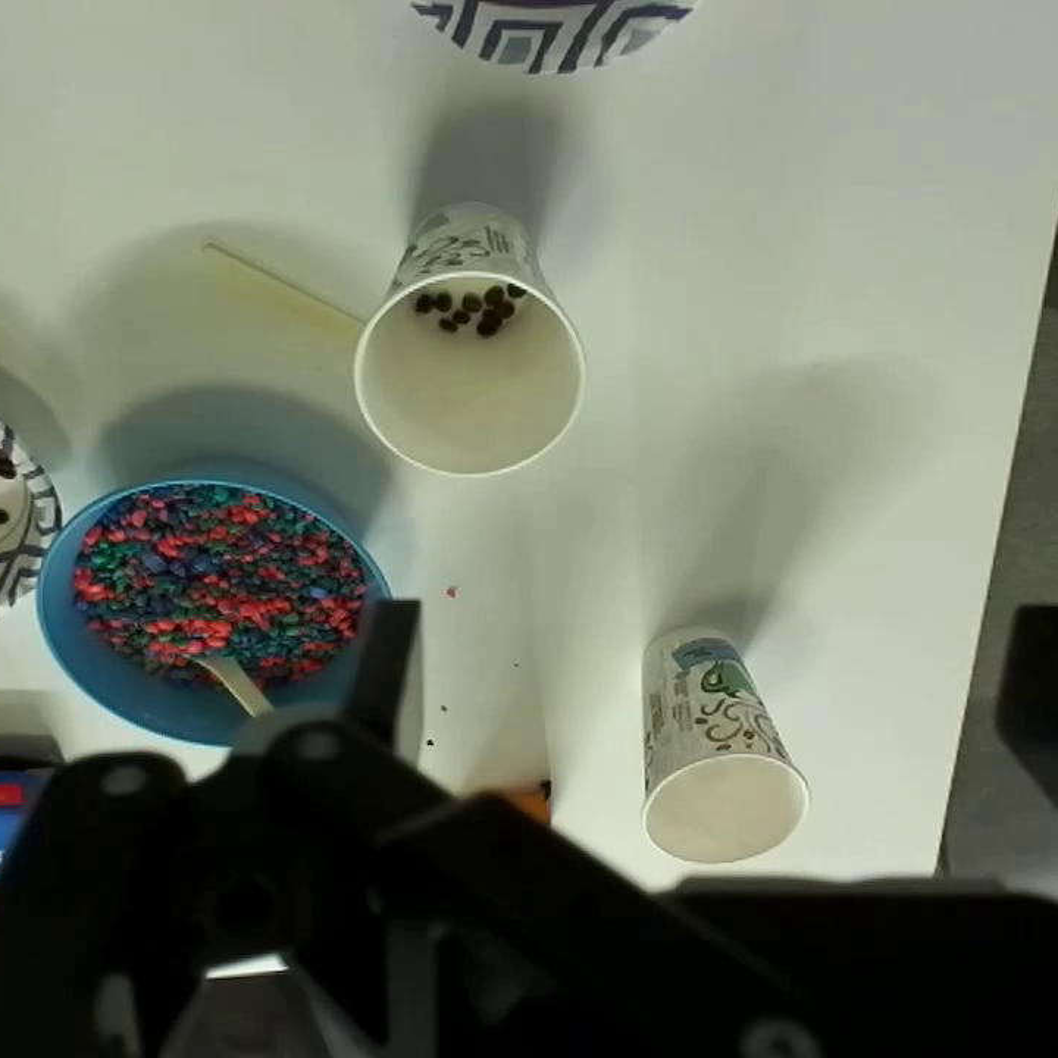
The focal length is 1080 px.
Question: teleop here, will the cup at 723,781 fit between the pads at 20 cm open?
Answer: yes

